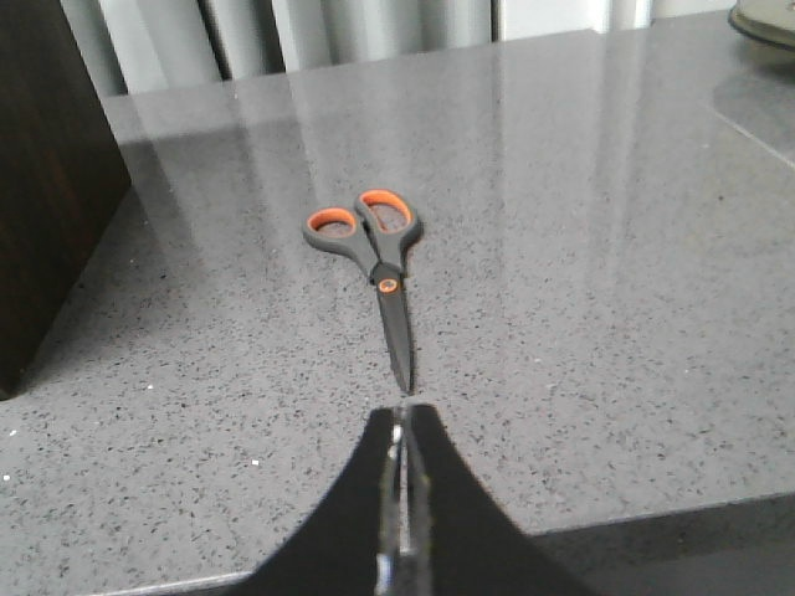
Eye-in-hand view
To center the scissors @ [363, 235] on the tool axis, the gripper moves 2 cm left and 4 cm down.
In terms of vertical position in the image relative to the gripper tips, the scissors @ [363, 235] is further up.
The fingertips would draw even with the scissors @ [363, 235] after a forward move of 29 cm.
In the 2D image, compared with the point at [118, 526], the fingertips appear higher.
